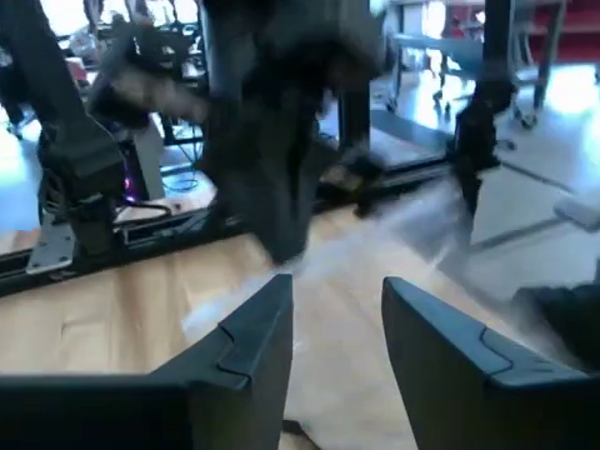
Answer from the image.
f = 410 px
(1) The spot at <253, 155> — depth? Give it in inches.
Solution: That's 8.3 inches.
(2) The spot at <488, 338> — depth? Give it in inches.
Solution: That's 2.8 inches.
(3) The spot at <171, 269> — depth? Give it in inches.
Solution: That's 19.8 inches.
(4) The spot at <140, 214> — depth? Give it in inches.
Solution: That's 23.2 inches.
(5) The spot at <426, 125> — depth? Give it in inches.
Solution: That's 136.6 inches.
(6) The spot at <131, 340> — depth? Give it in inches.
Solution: That's 15.8 inches.
